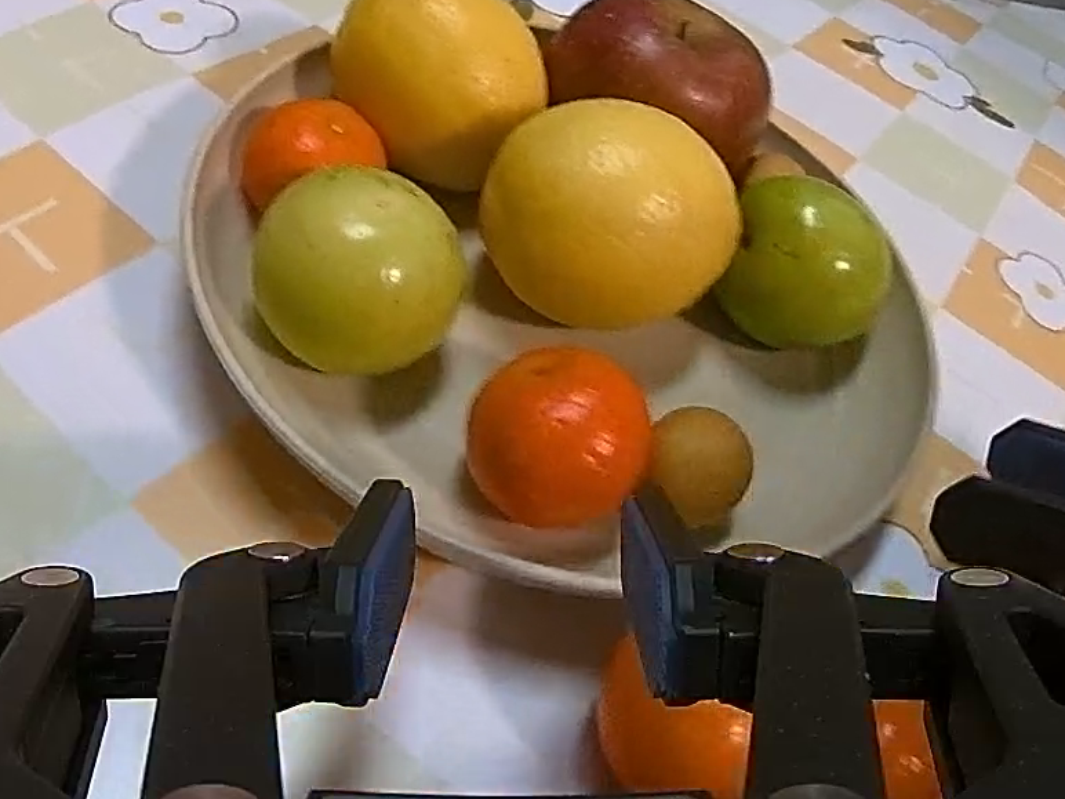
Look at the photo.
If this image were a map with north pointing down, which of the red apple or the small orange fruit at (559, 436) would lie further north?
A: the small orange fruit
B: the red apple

A

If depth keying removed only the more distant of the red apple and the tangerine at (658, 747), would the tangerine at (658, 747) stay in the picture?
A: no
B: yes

B

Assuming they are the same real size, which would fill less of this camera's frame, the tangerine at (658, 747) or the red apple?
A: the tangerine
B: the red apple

B

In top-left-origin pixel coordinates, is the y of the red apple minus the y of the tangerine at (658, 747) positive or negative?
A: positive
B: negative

B

